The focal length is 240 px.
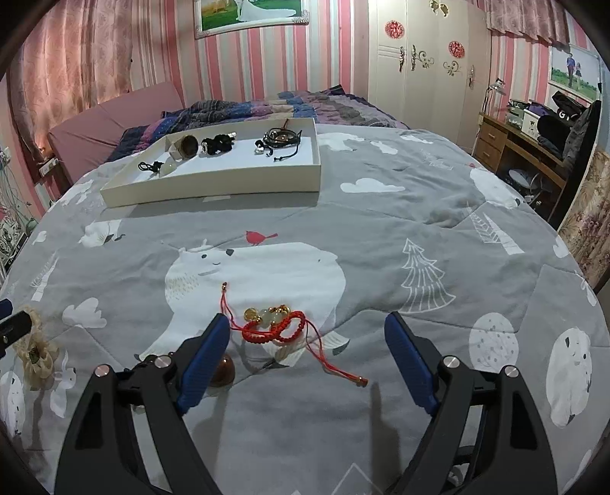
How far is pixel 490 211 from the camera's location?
9.57 inches

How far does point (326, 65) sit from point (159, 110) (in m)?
1.97

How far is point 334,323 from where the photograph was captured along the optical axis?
0.15 metres

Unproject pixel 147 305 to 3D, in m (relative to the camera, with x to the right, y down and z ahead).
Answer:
(-0.127, 0.045, 0.154)

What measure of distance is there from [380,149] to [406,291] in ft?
0.93

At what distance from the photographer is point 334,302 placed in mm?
161

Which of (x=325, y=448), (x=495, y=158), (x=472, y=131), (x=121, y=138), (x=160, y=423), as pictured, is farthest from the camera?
(x=472, y=131)

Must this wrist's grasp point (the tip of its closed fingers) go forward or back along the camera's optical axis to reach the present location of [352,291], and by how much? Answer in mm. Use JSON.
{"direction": "forward", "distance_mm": 38}

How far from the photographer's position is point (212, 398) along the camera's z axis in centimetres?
11.1

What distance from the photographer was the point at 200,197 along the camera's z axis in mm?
265

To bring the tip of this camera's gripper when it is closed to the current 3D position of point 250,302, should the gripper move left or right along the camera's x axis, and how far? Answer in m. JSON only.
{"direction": "left", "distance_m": 0.040}

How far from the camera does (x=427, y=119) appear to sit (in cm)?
206.4

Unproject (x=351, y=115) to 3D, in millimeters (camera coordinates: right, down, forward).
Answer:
(296, -877, 1323)

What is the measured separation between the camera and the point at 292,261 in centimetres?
18.9

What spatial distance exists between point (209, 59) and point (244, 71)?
482mm

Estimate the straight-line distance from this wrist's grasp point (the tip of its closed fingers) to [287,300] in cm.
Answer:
3.6

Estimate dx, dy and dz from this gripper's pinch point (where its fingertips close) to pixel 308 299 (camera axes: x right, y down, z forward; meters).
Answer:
(0.001, -0.002, 0.033)

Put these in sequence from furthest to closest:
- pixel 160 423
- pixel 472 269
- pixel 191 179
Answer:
pixel 191 179
pixel 472 269
pixel 160 423

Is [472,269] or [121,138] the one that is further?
[121,138]

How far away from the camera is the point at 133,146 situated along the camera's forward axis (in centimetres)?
122.4

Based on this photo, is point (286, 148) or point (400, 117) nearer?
point (286, 148)

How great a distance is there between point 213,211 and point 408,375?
23.4 centimetres

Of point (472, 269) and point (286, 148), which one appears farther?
point (286, 148)

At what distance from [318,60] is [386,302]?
298.2 centimetres

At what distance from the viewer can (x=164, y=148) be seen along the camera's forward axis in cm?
40.6

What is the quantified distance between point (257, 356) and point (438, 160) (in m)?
0.40

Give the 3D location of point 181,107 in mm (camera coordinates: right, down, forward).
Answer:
(-1568, -1811, 2256)
